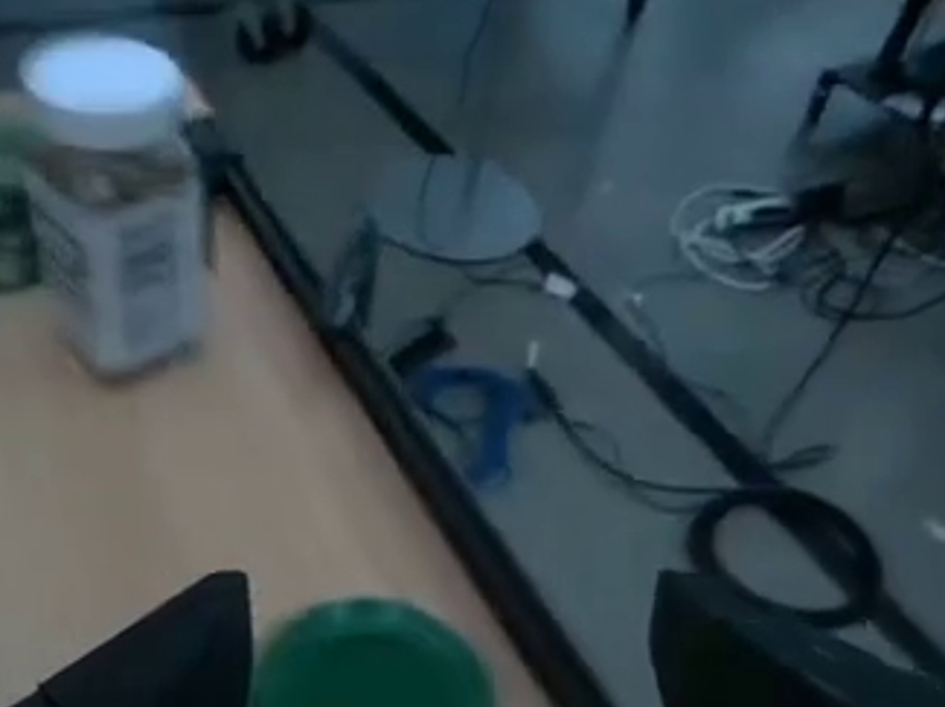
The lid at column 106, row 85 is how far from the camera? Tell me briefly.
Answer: About 26.9 cm from the camera.
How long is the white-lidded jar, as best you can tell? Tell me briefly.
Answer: Maybe 10.8 cm.
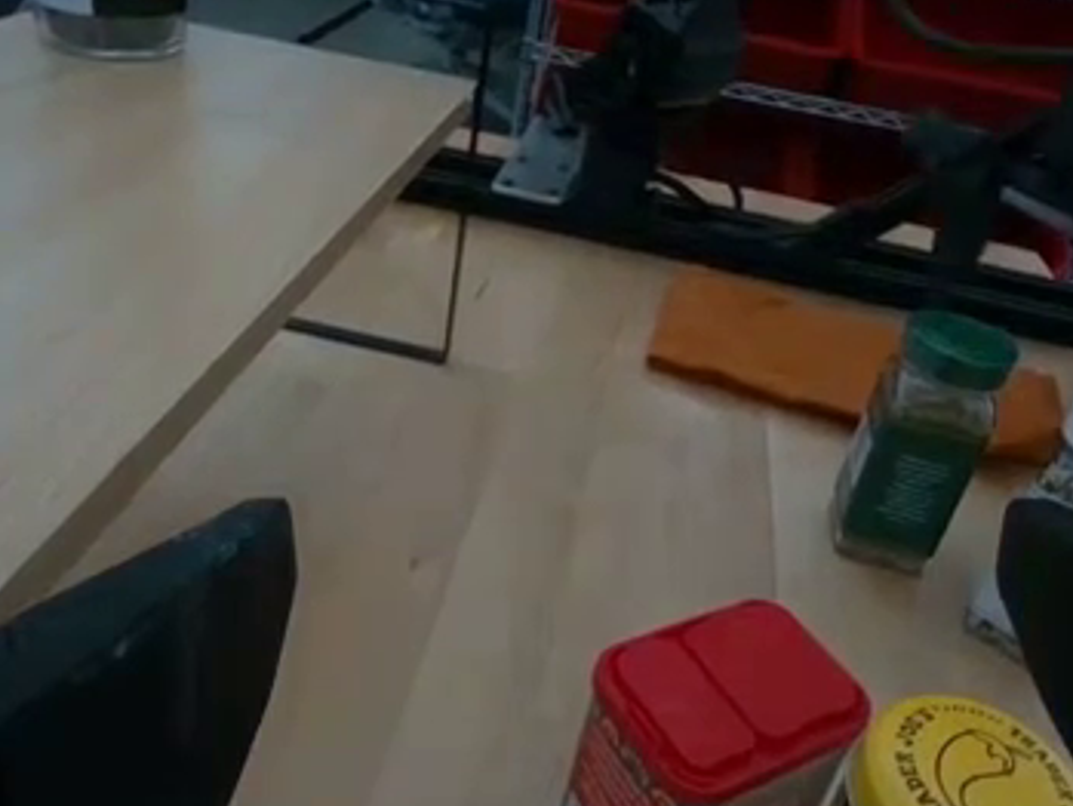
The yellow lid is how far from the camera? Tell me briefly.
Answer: About 20.0 cm from the camera.
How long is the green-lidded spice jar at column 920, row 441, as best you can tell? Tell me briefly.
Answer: Maybe 11.3 cm.
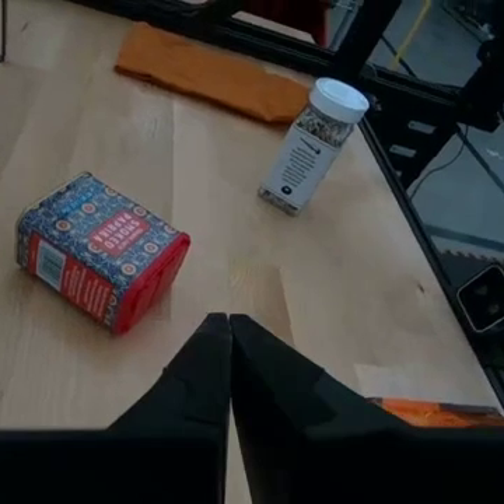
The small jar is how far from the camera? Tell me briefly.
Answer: About 34.7 cm from the camera.
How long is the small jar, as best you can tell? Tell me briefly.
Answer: Maybe 11.1 cm.
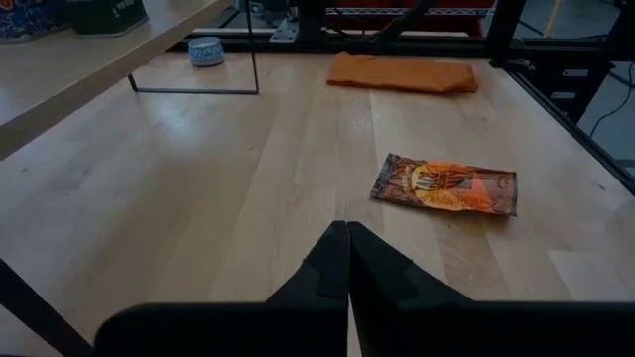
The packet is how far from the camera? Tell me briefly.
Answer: About 31.6 cm from the camera.
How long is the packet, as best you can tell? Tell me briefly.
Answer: Maybe 12.3 cm.
